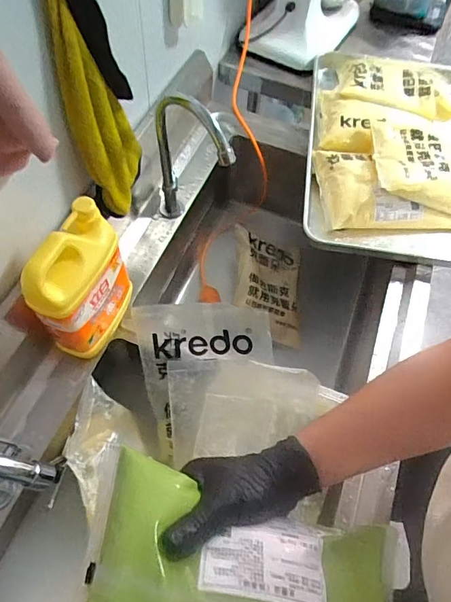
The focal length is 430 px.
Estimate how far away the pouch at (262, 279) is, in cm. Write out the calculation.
Edges: (237, 225), (295, 347)
Physical size ≈ 29.9 cm
Size in the image = √((295 - 237)² + (347 - 225)²) = 135 px
Depth = focal length · physical size / size in the image = 430 · 29.9 / 135 = 95.2 cm
